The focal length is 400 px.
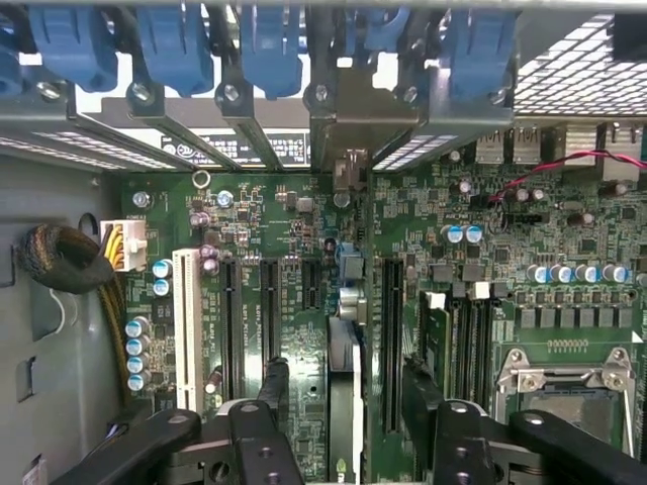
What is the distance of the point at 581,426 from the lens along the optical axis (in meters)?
0.21

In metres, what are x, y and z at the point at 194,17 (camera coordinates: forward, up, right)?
(0.075, 0.043, -0.024)

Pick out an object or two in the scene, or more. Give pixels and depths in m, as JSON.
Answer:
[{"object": "gpu", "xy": [344, 373], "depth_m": 0.135}]

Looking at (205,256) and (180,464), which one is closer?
(180,464)

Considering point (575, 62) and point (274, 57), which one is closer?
point (274, 57)

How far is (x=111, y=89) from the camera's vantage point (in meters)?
0.09

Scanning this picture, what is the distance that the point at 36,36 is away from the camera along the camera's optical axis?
0.246 feet

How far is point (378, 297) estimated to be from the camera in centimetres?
20.4

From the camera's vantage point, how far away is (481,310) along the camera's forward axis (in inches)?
7.92

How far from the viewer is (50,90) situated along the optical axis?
0.287 ft

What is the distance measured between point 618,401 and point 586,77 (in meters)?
0.18

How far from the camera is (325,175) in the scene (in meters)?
0.20

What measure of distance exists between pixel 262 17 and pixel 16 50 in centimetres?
5.5

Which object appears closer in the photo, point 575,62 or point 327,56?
point 327,56

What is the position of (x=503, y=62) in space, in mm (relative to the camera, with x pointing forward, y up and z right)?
(79, 37, 36)

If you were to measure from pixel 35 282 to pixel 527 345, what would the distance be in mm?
227

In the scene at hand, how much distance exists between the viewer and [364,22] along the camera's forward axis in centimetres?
8.0

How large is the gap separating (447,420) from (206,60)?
0.324 ft
